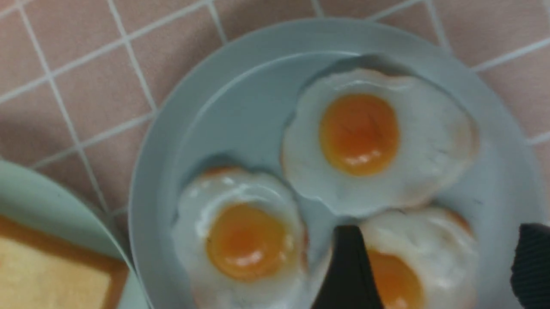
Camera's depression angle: 79 degrees
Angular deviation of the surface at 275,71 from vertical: 80 degrees
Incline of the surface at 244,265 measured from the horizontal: 12 degrees
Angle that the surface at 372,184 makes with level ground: 8 degrees
